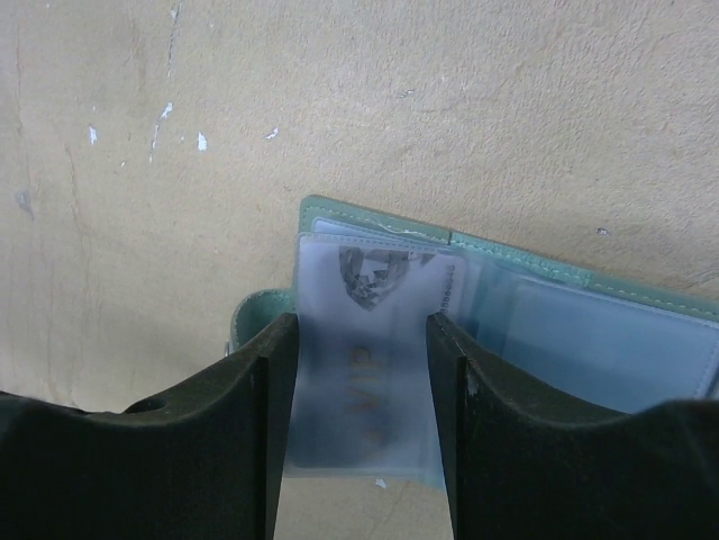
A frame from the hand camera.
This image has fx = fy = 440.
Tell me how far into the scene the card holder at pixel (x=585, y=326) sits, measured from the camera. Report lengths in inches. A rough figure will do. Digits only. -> 5
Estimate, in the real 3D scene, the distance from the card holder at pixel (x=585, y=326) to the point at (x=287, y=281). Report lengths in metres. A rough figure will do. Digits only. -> 0.11
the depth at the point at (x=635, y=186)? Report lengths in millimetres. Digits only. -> 118
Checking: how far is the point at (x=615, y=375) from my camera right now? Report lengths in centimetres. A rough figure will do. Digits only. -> 13
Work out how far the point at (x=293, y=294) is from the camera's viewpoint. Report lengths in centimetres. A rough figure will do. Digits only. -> 17
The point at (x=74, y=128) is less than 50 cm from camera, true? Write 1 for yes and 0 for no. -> 1
